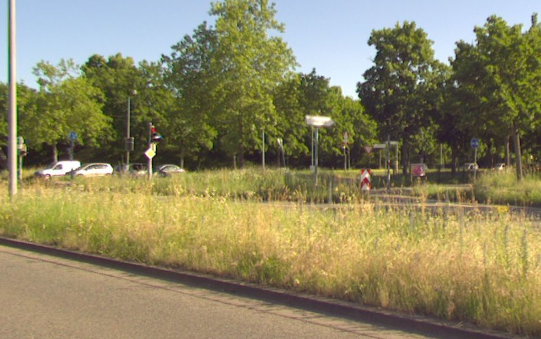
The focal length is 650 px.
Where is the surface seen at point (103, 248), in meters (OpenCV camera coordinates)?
(-2.53, 1.18, 10.87)

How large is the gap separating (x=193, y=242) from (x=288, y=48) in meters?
39.1

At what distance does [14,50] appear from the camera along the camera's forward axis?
64.0ft

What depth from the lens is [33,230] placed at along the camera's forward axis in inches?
517

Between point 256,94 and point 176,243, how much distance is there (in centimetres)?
3823

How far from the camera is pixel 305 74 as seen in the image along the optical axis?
49321 mm

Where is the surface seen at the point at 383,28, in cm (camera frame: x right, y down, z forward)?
(834, -1003, 4701)

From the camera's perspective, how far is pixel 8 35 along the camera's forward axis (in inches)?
766

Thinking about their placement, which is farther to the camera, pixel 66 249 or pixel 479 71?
pixel 479 71

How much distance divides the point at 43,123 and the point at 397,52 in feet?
126

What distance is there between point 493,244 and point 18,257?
24.5 feet

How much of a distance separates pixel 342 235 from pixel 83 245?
5107 millimetres

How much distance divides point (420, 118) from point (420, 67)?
4.16m

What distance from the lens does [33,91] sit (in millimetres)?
71468

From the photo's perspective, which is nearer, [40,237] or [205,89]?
[40,237]

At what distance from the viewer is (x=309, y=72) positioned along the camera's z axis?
160ft

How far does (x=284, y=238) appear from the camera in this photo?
27.5ft

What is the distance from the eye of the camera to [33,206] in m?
14.2

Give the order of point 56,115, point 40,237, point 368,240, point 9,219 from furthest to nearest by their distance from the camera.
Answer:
point 56,115 → point 9,219 → point 40,237 → point 368,240

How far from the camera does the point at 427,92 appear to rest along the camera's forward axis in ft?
151

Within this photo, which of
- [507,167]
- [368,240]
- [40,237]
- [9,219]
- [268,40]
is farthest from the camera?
[268,40]

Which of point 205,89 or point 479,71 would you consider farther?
point 205,89

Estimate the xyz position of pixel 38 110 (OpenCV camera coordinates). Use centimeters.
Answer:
(-2264, -585, 7022)
